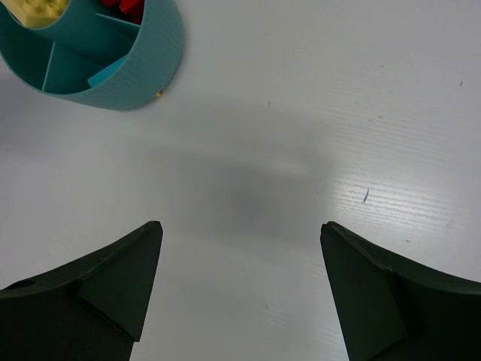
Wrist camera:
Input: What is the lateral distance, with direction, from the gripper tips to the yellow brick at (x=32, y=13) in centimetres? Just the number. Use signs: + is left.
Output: 15.2
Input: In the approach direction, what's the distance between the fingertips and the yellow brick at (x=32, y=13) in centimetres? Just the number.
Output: 15.6
